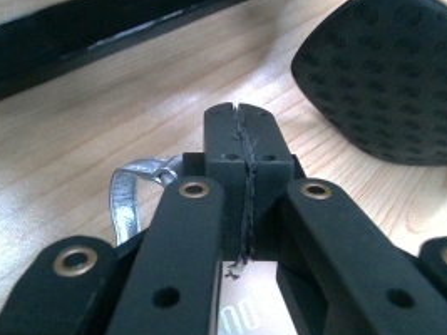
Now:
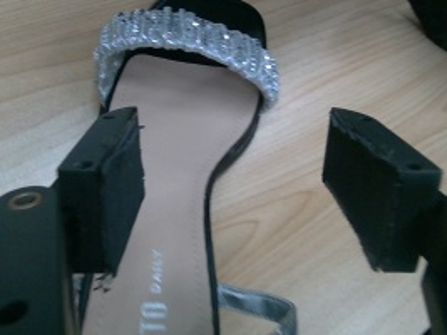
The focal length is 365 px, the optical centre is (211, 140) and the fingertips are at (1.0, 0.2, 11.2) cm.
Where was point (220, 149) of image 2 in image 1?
out of view
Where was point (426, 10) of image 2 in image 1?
[340, 119]
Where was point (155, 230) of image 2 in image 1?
out of view
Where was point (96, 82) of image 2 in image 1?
out of view
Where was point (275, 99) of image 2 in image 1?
out of view
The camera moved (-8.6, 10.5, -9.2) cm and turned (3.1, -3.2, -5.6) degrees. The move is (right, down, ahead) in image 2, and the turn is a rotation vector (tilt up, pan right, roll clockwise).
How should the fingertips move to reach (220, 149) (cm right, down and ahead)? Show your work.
In image 1: out of view, so can't triangulate
Depth by eye ~ 19.0 cm
Right of the camera = (x - centre x) * depth / focal length = (220 - 211) * 19.0 / 365 = 0.5 cm
Down from the camera = (y - centre y) * depth / focal length = (149 - 140) * 19.0 / 365 = 0.5 cm
Offset = (right, down, depth) - fingertips = (0.5, 0.5, 19.0) - (1.0, 0.2, 11.2) = (-0.5, 0.3, 7.8) cm
Between the fingers? no
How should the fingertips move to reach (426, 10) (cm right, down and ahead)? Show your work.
In image 1: (340, 119)
Lens distortion: small
Without the rotation = (340, 119) rotated by (-3.1, 3.2, 5.6) degrees = (364, 152)
Parallax in y = 152 - 10 = 142 px
Pixels from centre = 152 - 140 = 12 px
Depth = (focal length * move down - pixels from centre * move ahead) / parallax = (365 * 10.5 - 12 * (-9.2)) / 142 = (3832.5 - (-110.4)) / 142 = 3942.9 / 142 = 27.8 cm
Right of the camera ~ 16.6 cm
Down from the camera ~ -10.0 cm
Offset = (right, down, depth) - fingertips = (16.6, -10.0, 27.8) - (1.0, 0.2, 11.2) = (15.6, -10.2, 16.6) cm
Between the fingers? no
